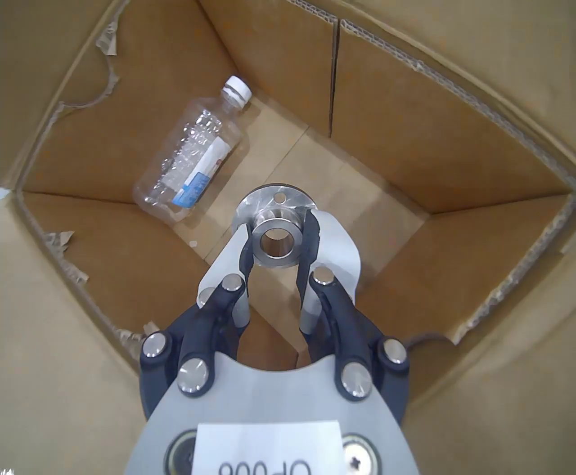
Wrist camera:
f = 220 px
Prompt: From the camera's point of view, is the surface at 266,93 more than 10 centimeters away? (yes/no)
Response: Yes.

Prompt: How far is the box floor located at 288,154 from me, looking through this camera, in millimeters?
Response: Roughly 265 millimeters.

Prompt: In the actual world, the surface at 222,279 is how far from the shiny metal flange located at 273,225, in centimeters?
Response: 4.4 centimeters

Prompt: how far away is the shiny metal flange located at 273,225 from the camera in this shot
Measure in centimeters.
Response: I'd say 12.3 centimeters.

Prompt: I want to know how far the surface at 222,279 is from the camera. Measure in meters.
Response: About 0.092 meters from the camera.

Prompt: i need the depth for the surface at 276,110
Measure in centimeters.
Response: 26.6 centimeters, roughly.

